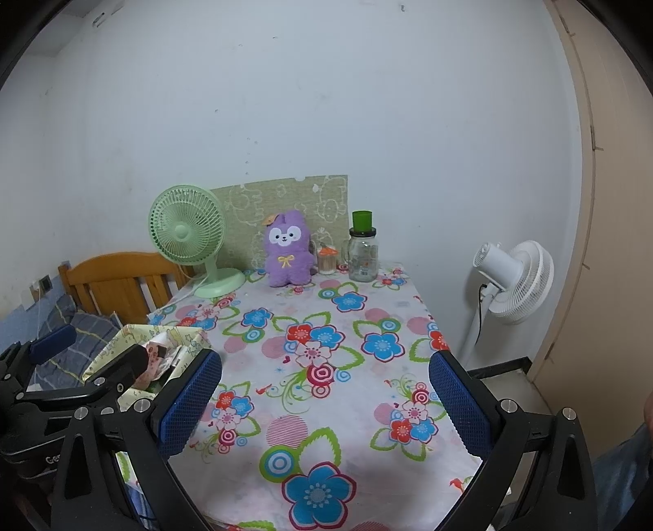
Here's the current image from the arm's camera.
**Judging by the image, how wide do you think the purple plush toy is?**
12 centimetres.

